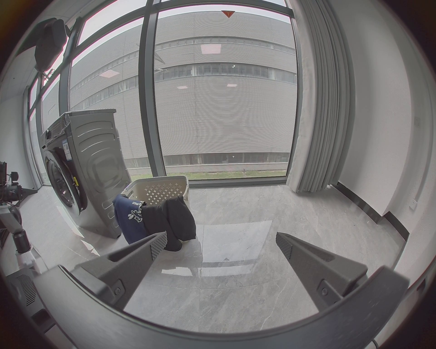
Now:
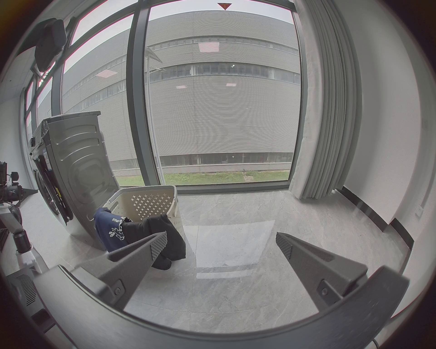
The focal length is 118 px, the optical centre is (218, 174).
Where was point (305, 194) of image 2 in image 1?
[301, 188]
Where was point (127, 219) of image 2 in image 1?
[145, 203]
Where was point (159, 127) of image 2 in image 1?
[168, 125]
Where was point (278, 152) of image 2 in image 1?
[277, 152]
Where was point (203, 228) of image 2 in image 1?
[209, 216]
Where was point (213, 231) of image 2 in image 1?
[218, 218]
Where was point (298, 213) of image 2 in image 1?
[295, 204]
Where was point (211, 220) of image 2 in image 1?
[216, 209]
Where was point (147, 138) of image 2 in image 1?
[156, 135]
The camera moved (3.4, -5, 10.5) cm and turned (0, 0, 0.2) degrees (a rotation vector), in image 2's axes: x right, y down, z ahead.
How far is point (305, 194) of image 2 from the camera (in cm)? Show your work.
In image 1: (301, 188)
Lens distortion: too large to triangulate
Depth ≈ 93.3 cm
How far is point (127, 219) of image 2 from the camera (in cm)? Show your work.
In image 1: (145, 203)
Lens distortion: too large to triangulate
Depth ≈ 41.7 cm
